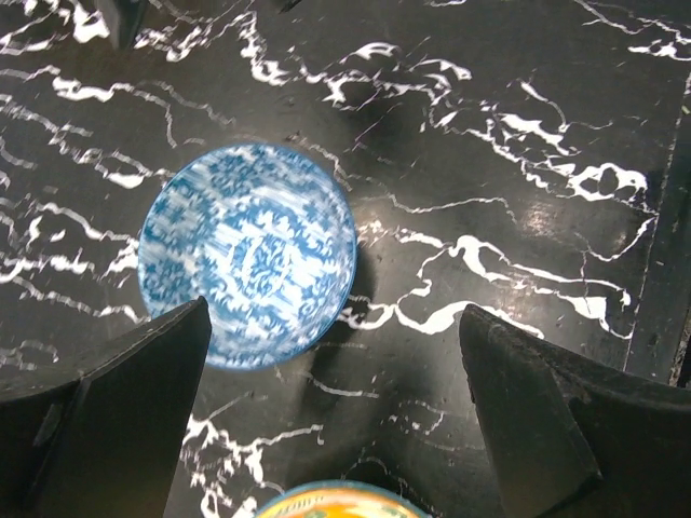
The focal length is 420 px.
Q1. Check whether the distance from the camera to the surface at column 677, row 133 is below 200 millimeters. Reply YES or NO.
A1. NO.

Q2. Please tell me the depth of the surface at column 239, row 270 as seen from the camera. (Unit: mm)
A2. About 265 millimeters.

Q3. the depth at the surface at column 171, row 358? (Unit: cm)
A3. About 11.7 centimeters.

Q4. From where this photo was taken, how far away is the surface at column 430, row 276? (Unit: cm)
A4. About 25.9 centimeters.

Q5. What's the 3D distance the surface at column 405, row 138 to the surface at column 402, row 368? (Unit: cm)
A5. About 14.5 centimeters.

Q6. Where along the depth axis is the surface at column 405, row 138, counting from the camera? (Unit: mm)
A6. About 274 millimeters.

